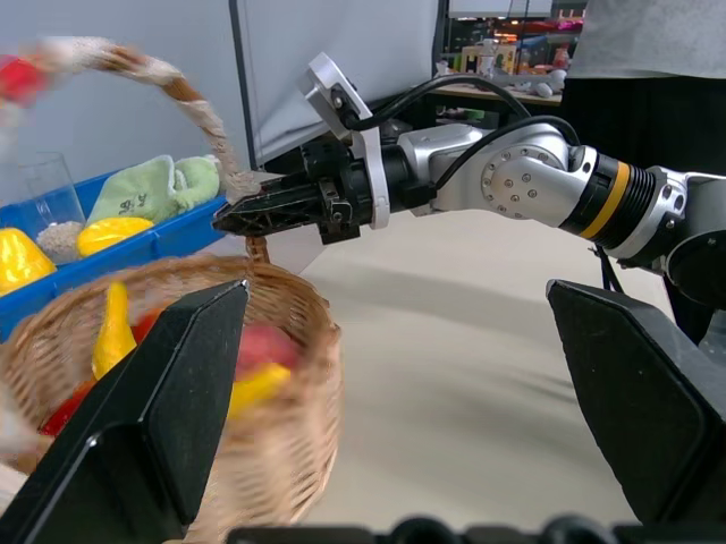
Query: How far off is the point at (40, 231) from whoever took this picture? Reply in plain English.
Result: Looks like 0.540 m.
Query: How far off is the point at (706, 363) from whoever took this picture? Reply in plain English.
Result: Looks like 0.066 m.
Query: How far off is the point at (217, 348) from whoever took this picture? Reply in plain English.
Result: Looks like 0.083 m.
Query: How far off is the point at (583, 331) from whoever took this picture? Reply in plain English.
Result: Looks like 0.089 m.
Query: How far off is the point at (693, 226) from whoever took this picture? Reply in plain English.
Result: Looks like 0.268 m.
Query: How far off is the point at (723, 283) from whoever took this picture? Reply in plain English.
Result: Looks like 0.265 m.
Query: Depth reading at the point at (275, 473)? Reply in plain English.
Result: Depth: 0.230 m.
